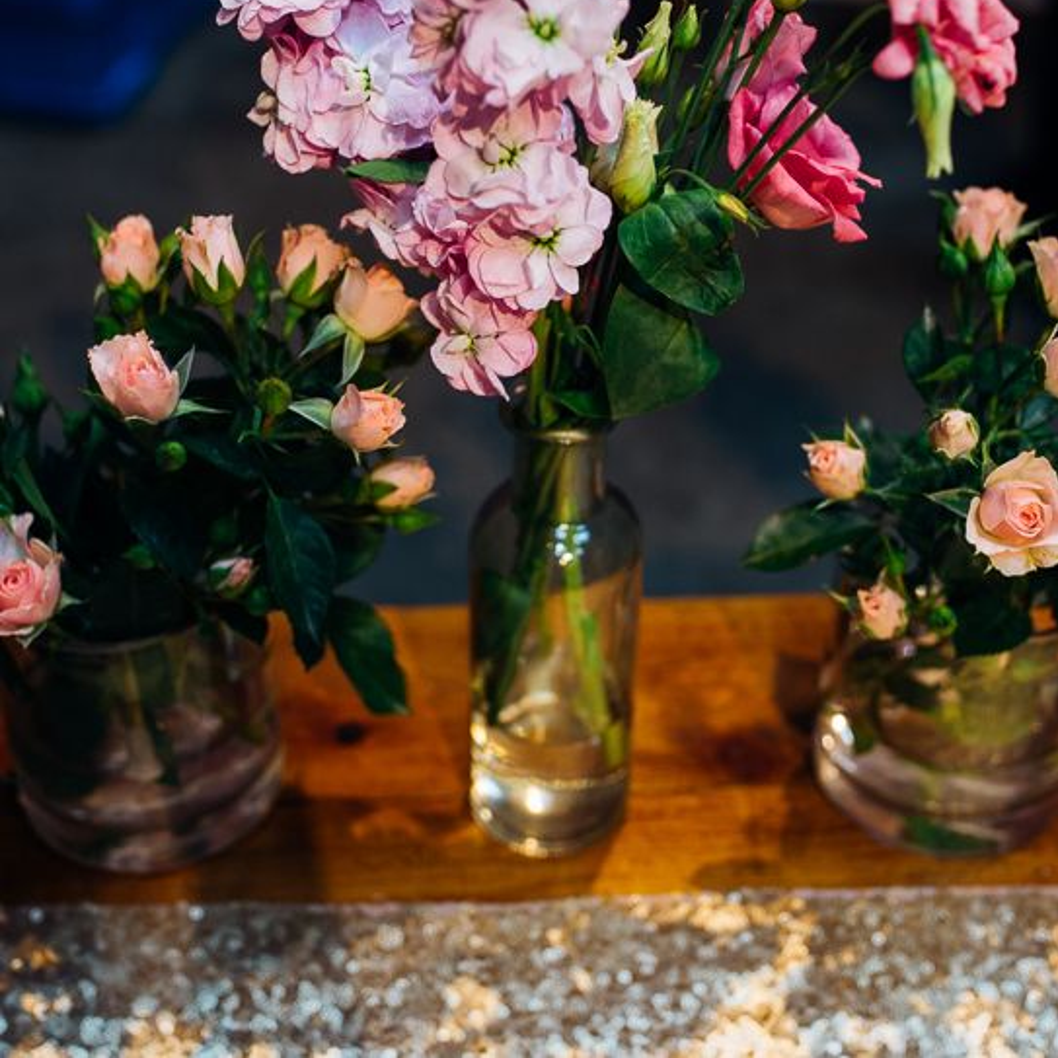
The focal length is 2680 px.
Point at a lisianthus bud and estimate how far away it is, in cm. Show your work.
Pixel: (934, 110)
Opposite edges: (928, 49), (940, 174)
Span in the image = √((940 - 928)² + (174 - 49)²) = 126 px
Physical span ≈ 3.7 cm
Depth = focal length · physical span / span in the image = 2680 · 3.7 / 126 = 78.7 cm
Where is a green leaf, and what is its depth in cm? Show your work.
Pixel: (301, 573)
Opposite edges: (287, 499), (316, 661)
Span in the image = √((316 - 287)² + (661 - 499)²) = 165 px
Physical span ≈ 5.6 cm
Depth = focal length · physical span / span in the image = 2680 · 5.6 / 165 = 91.0 cm
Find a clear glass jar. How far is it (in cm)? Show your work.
Pixel: (552, 645)
Opposite edges: (544, 852), (560, 431)
Span in the image = √((560 - 544)² + (852 - 431)²) = 421 px
Physical span ≈ 15.6 cm
Depth = focal length · physical span / span in the image = 2680 · 15.6 / 421 = 99.3 cm
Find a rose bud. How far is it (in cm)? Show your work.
Pixel: (1021, 517)
Opposite edges: (1014, 575), (1031, 453)
Span in the image = √((1031 - 1014)² + (575 - 453)²) = 123 px
Physical span ≈ 4.1 cm
Depth = focal length · physical span / span in the image = 2680 · 4.1 / 123 = 89.3 cm
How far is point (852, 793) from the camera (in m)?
1.058
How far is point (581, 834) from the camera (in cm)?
104.1
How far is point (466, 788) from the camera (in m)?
1.066
